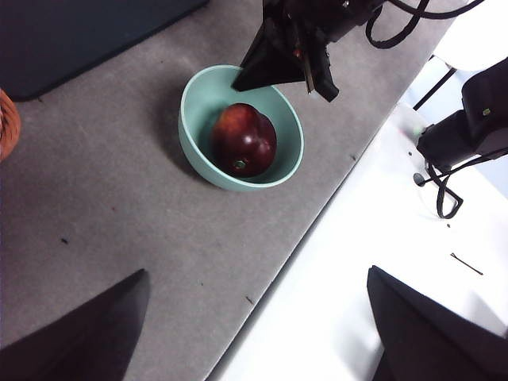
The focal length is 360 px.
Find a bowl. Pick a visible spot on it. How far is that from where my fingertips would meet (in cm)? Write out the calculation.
Where the fingertips would meet: pixel (262, 277), depth ≈ 12.3 cm
Bowl: pixel (209, 93), depth ≈ 34.0 cm
Ahead = object depth − fingertip depth = 34.0 − 12.3 = 21.7 cm
Right of the fingertips ≈ -4.9 cm
Down from the fingertips ≈ -12.2 cm
Distance = √(ahead² + right² + down²) = √(21.7² + (-4.9)² + (-12.2)²) = 25.4 cm
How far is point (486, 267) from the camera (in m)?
0.476
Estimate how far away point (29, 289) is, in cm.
25.6
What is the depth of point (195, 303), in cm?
30.2
